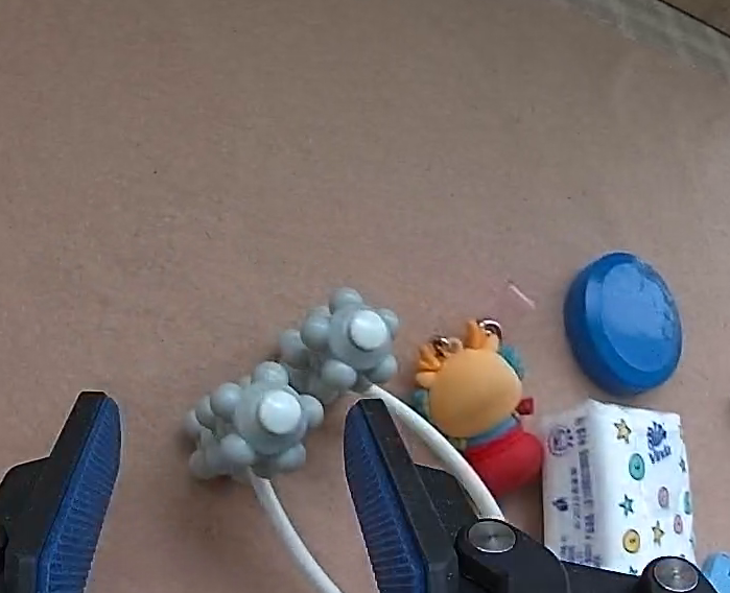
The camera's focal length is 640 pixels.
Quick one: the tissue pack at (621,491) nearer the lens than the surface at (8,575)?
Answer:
No.
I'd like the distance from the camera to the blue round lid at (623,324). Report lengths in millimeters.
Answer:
209 millimeters.
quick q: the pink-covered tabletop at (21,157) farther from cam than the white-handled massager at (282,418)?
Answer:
Yes.
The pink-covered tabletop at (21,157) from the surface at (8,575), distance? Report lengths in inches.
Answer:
5.5 inches.
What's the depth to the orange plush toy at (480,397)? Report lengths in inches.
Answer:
6.8 inches.
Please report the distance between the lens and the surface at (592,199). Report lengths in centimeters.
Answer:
24.4 centimeters.
